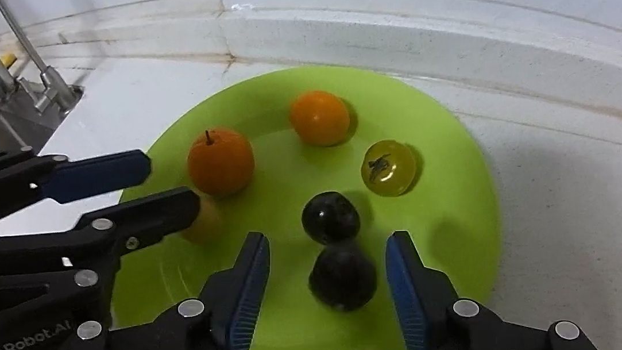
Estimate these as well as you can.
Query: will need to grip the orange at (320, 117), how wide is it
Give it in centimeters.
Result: 3.6 centimeters.
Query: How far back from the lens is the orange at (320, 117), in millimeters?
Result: 201 millimeters.
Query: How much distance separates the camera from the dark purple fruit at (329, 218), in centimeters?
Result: 16.2 centimeters.
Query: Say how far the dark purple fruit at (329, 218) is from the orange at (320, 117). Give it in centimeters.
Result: 6.4 centimeters.
